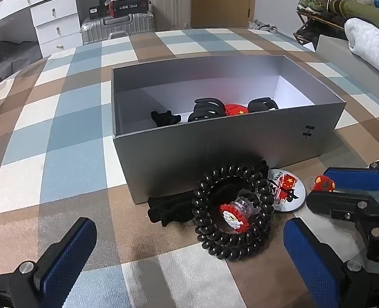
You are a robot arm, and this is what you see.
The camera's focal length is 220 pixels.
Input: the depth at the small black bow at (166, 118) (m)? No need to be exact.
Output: The small black bow at (166, 118) appears at a camera distance of 0.21 m.
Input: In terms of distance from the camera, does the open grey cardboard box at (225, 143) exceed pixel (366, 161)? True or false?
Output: False
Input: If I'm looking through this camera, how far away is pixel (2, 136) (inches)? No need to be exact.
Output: The estimated depth of pixel (2, 136) from the camera is 8 in.
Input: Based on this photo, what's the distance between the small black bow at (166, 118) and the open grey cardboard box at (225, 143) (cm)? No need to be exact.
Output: The segment joining the small black bow at (166, 118) and the open grey cardboard box at (225, 143) has a length of 9 cm.
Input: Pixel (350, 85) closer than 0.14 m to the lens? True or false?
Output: False
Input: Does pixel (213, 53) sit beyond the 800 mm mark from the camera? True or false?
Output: False
